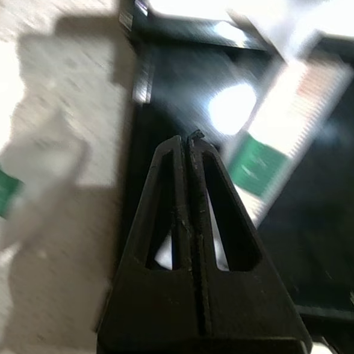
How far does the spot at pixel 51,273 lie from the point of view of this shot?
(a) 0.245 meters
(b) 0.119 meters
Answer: a
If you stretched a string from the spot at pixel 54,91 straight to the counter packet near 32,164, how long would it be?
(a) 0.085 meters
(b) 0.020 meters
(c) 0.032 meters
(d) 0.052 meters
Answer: d
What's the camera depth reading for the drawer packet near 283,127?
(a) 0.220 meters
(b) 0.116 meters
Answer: a
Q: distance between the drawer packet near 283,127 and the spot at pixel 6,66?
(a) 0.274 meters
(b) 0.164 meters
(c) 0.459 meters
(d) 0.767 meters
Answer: b
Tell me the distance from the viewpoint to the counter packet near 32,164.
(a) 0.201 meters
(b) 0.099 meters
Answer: a
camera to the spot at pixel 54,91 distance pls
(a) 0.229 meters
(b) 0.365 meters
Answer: a
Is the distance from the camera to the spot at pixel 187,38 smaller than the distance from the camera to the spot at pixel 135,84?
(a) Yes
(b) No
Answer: a
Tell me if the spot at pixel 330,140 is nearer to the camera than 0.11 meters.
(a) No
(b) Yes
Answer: a
